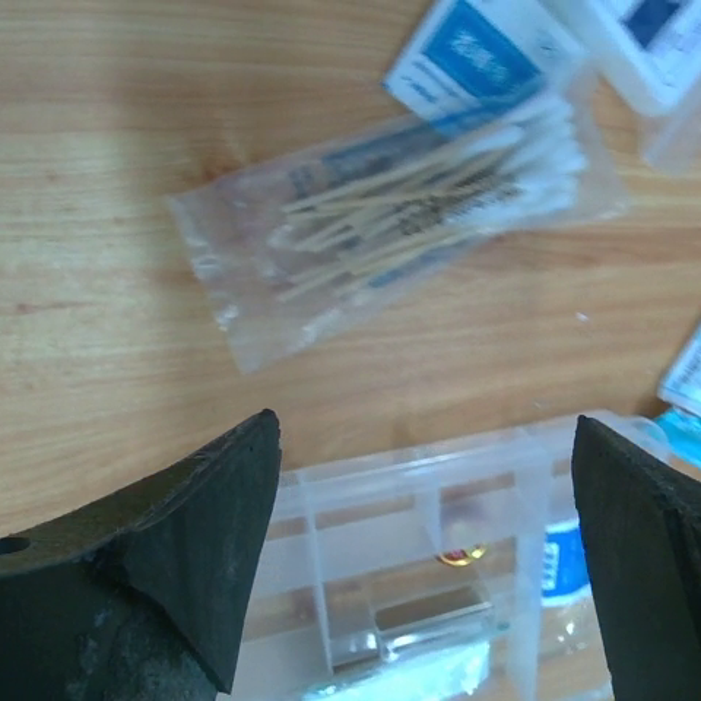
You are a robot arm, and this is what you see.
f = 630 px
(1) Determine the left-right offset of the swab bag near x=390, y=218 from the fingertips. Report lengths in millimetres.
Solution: Left: 11 mm
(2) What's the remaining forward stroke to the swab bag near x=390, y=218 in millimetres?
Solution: 77 mm
